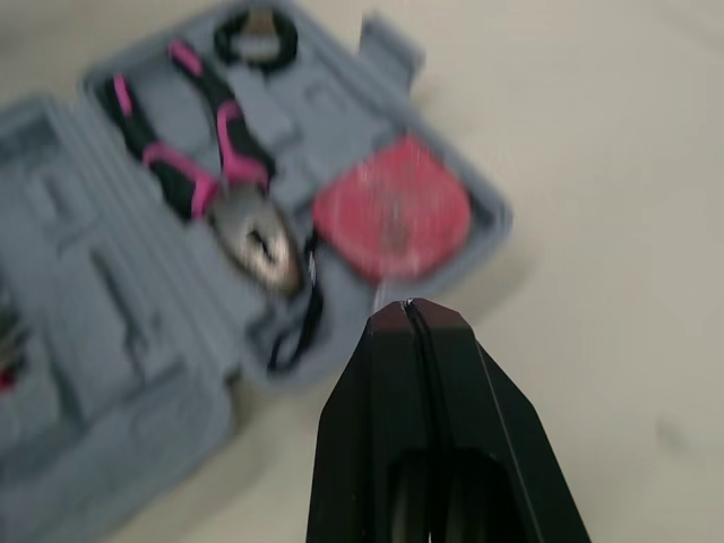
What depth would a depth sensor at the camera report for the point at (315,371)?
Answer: roughly 16.0 cm
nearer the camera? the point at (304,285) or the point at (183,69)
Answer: the point at (304,285)
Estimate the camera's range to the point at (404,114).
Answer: roughly 20.8 cm
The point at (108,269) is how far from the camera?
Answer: roughly 18.3 cm
